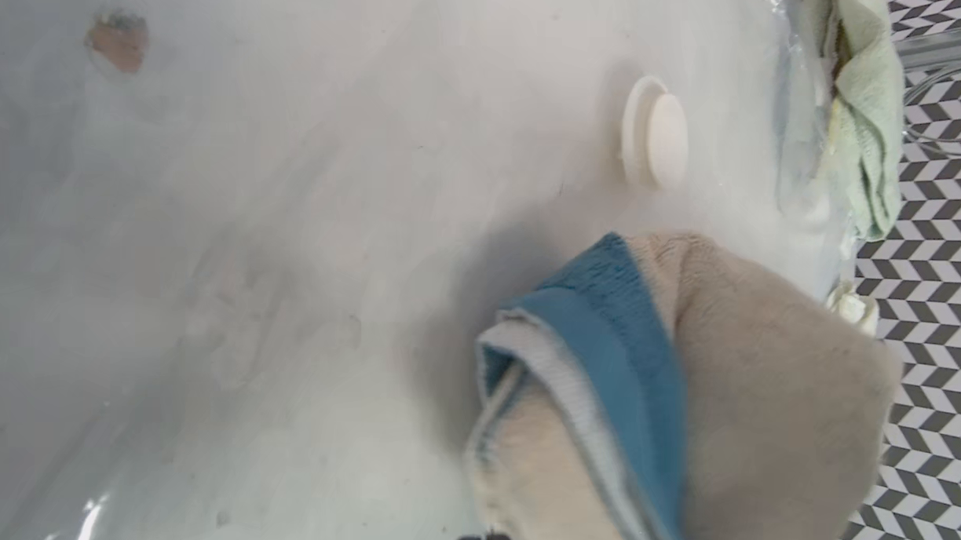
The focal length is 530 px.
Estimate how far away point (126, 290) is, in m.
0.110
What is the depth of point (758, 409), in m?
0.163
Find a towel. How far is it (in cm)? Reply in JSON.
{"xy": [675, 445], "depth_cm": 16.3}
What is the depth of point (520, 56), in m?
0.201
